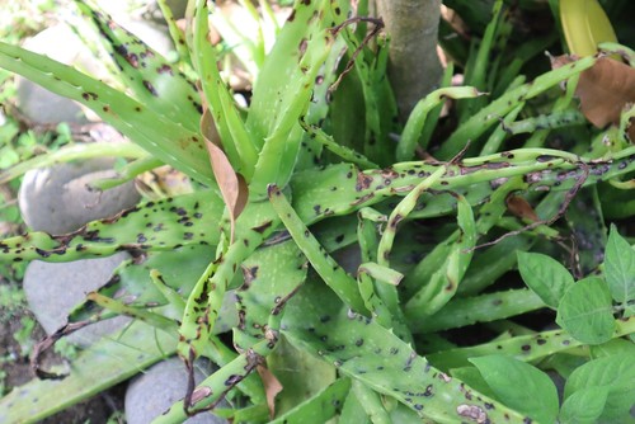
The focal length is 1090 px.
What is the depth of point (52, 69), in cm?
96.0
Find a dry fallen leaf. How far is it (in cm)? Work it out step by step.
Location: (224, 172)
Opposite edges: (205, 109), (233, 241)
Size in the image = √((233 - 205)² + (241 - 109)²) = 135 px
True size ≈ 11.8 cm
Depth = focal length × true size / size in the image = 1090 × 11.8 / 135 = 95.3 cm
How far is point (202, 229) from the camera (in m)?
1.093
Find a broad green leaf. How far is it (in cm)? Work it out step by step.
Location: (587, 311)
Opposite edges: (582, 279), (592, 343)
Size in the image = √((592 - 582)² + (343 - 279)²) = 65 px
True size ≈ 5.6 cm
Depth = focal length × true size / size in the image = 1090 × 5.6 / 65 = 93.9 cm
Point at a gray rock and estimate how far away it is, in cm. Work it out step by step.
Location: (71, 196)
Opposite edges: (18, 202), (133, 188)
Size in the image = √((133 - 18)² + (202 - 188)²) = 116 px
True size ≈ 15.3 cm
Depth = focal length × true size / size in the image = 1090 × 15.3 / 116 = 143.8 cm
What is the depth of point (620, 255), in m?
0.951
